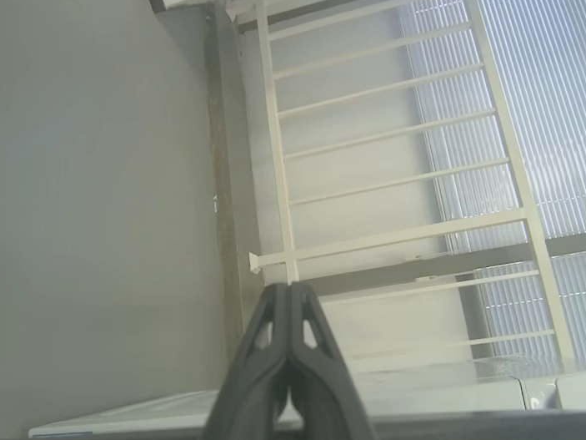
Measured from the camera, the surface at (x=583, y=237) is 1147 mm away.
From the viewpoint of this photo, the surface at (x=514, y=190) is 1128 mm away.
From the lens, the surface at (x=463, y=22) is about 1259 mm away.
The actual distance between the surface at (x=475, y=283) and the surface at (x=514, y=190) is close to 284 mm.
